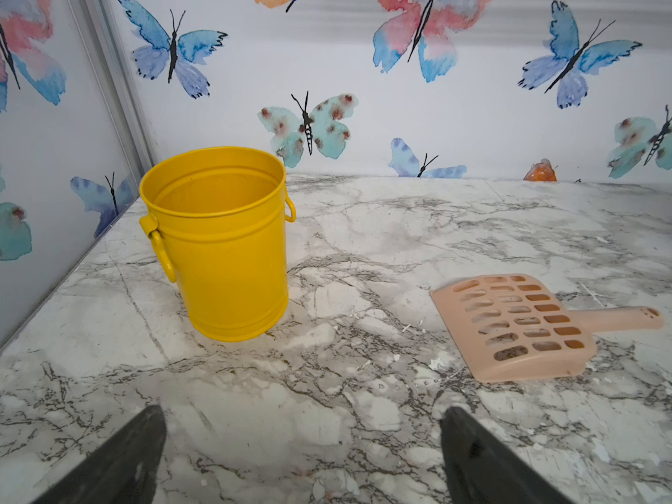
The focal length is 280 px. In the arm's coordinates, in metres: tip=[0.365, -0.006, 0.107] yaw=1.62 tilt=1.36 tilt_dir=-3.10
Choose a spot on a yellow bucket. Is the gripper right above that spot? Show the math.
Yellow bucket: at (214, 195)
Where the gripper would land: (297, 503)
Offset right in the picture ≈ -0.072 m
Offset up in the picture ≈ 0.172 m
Picture right, in the arm's axes = (cos(yaw), sin(yaw)) = (cos(1.62), sin(1.62)) = (-0.049, 0.999)
Picture up, in the arm's axes = (-sin(yaw), cos(yaw)) = (-0.999, -0.049)
Move = offset right × picture right + offset up × picture up = -0.072 × (-0.049, 0.999) + 0.172 × (-0.999, -0.049) = (-0.168, -0.080) m
Target = tip + move = (0.365, -0.006) + (-0.168, -0.080) = (0.197, -0.086) m
Distance to move = √((-0.168)² + (-0.080)²) = 0.186 m
Lined up (within 0.02 m)? 0.186 ≥ 0.02, so no
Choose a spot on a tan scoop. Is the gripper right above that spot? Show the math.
Tan scoop: at (519, 337)
Where the gripper would land: (297, 503)
Offset right in the picture ≈ 0.167 m
Offset up in the picture ≈ 0.088 m
Picture right, in the arm's axes = (cos(yaw), sin(yaw)) = (cos(1.62), sin(1.62)) = (-0.049, 0.999)
Picture up, in the arm's axes = (-sin(yaw), cos(yaw)) = (-0.999, -0.049)
Move = offset right × picture right + offset up × picture up = 0.167 × (-0.049, 0.999) + 0.088 × (-0.999, -0.049) = (-0.096, 0.163) m
Target = tip + move = (0.365, -0.006) + (-0.096, 0.163) = (0.269, 0.157) m
Distance to move = √((-0.096)² + 0.163²) = 0.189 m
Lined up (within 0.02 m)? 0.189 ≥ 0.02, so no
